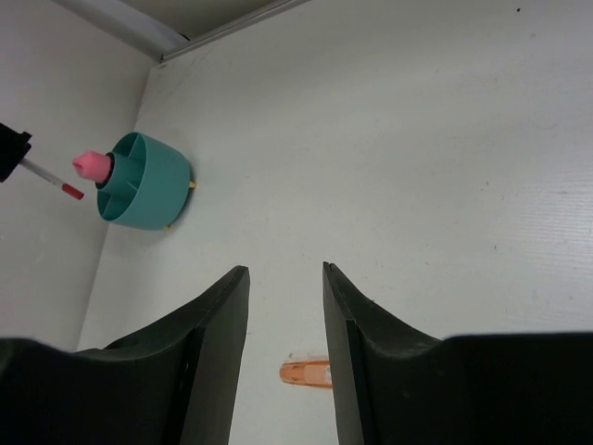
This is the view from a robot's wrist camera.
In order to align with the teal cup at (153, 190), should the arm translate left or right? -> Left for the teal cup at (153, 190).
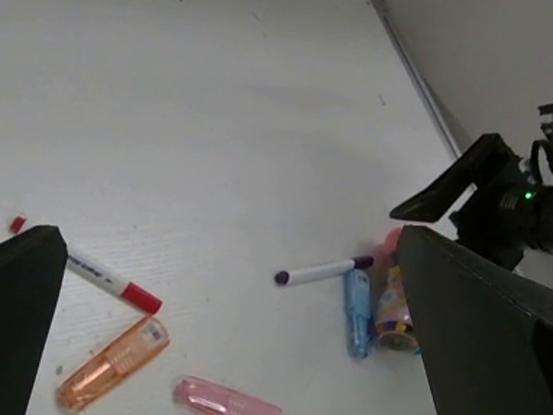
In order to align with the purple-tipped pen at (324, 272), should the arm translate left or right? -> Right for the purple-tipped pen at (324, 272).
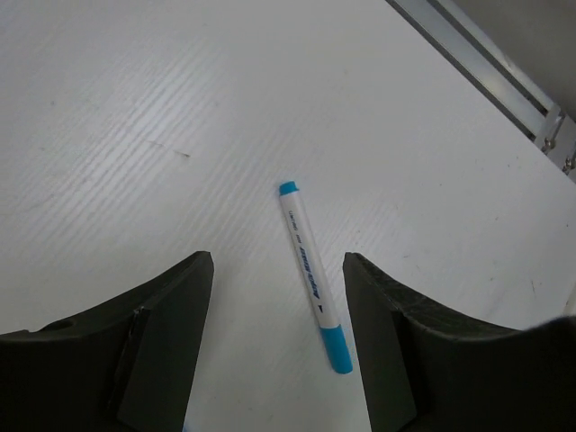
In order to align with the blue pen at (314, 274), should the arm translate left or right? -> Right for the blue pen at (314, 274).
